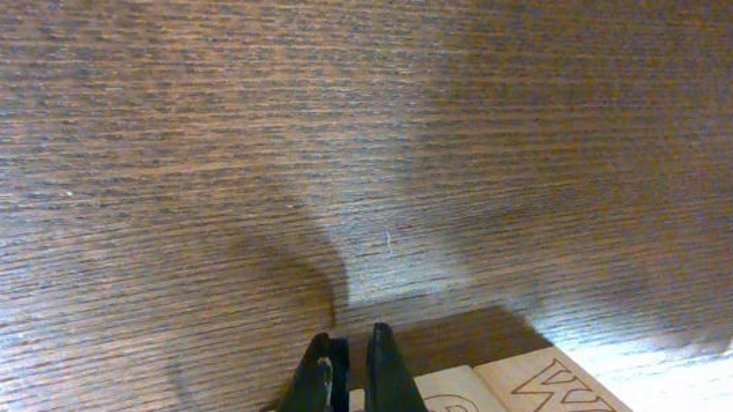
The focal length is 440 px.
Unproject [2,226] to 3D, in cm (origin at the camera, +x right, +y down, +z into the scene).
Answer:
(-6.5, 0.4, 7.3)

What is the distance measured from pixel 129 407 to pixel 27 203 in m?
0.050

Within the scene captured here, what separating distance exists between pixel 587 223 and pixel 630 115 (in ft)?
0.098

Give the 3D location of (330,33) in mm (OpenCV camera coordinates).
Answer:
(-7, -33, 83)

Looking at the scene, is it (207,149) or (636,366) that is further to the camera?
(636,366)

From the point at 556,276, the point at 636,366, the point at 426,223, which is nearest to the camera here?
the point at 426,223

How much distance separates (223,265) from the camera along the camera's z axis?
9.0 centimetres

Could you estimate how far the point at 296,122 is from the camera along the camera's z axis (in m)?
0.086

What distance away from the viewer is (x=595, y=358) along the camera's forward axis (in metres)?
0.145

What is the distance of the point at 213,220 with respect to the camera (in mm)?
86

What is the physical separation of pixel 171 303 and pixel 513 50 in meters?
0.091

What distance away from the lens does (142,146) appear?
7.7 centimetres

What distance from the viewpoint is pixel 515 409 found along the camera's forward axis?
0.360 feet

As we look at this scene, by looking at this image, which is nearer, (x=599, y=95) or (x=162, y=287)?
(x=162, y=287)

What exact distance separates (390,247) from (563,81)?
56 millimetres

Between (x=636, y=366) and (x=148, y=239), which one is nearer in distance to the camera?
(x=148, y=239)

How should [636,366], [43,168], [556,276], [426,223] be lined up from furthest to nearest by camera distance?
[636,366] → [556,276] → [426,223] → [43,168]

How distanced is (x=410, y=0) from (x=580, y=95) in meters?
0.050

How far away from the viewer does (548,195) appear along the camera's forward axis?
0.115 m

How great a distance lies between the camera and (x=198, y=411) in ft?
0.329

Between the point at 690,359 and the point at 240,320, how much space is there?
163 mm

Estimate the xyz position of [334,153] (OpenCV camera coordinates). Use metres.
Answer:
(-0.007, -0.011, 0.091)

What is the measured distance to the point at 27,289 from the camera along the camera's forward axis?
0.257 ft
